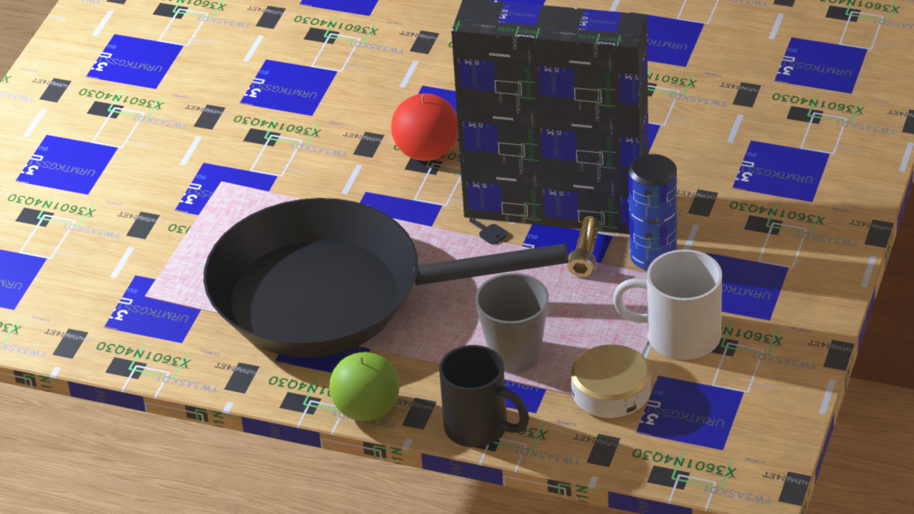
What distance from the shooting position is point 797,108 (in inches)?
133.24

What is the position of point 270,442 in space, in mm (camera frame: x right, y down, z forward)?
(-277, 277, 4217)

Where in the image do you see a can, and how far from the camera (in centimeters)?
(652, 208), 311.7 centimeters

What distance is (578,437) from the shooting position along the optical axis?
2997 millimetres

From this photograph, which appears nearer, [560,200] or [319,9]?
[560,200]

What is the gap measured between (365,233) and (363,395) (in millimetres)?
297

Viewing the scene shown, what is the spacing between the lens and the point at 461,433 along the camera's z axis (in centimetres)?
298.4

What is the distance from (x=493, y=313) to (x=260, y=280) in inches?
11.35

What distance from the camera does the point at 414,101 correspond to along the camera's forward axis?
3315 mm

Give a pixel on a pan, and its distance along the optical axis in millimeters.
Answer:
(330, 274), 3200 millimeters

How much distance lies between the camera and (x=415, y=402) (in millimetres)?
3048

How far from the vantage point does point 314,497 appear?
13.546 ft

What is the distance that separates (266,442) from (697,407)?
131.9cm

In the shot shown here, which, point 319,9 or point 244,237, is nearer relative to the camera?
point 244,237

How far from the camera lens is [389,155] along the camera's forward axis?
3.359 metres

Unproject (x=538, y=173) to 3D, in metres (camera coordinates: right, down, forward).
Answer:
(0.092, -0.094, 3.199)

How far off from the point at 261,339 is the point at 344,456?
113.1cm

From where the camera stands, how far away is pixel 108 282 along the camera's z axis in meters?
3.218

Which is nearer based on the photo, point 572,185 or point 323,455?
point 572,185
